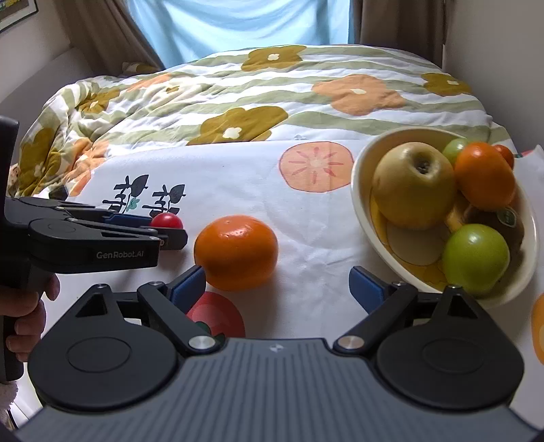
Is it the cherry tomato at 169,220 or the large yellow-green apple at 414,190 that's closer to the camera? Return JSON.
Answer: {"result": "large yellow-green apple"}
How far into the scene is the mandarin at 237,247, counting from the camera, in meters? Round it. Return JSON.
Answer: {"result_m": 0.16}
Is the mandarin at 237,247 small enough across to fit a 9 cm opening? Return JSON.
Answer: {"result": true}
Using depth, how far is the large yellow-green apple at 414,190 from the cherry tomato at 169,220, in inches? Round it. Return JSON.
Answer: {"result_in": 8}
